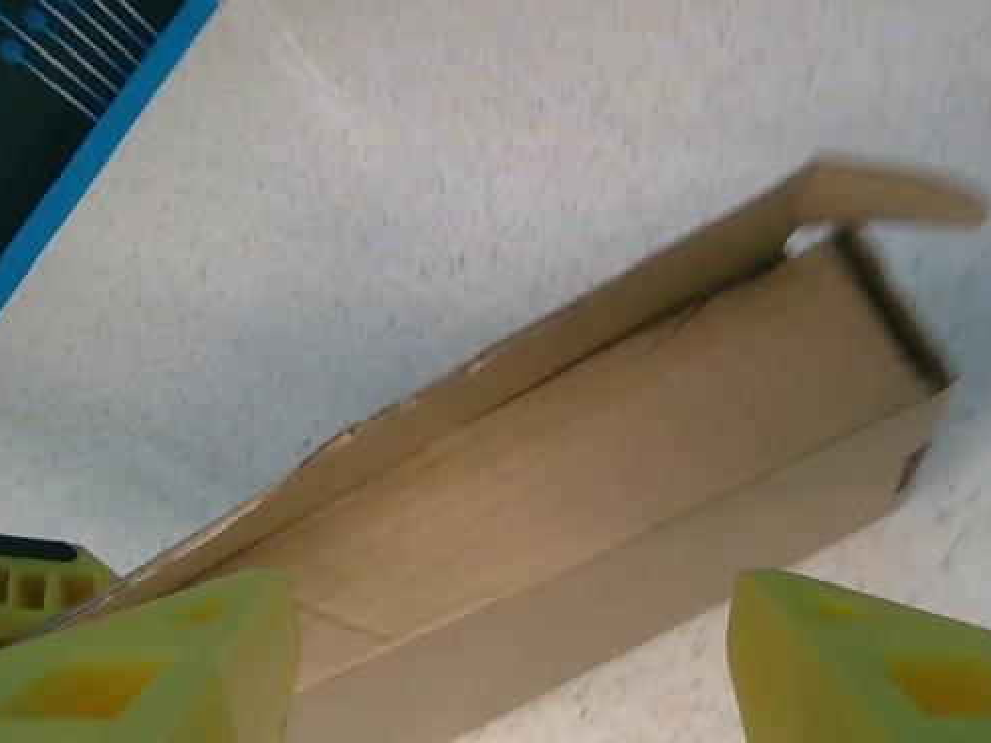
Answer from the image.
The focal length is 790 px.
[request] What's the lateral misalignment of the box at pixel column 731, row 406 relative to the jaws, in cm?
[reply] 5.6 centimeters right
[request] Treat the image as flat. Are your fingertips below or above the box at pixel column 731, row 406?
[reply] below
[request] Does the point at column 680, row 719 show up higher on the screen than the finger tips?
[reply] no
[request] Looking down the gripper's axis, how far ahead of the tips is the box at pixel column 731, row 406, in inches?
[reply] 3.9 inches
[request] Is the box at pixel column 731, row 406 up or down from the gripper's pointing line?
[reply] down
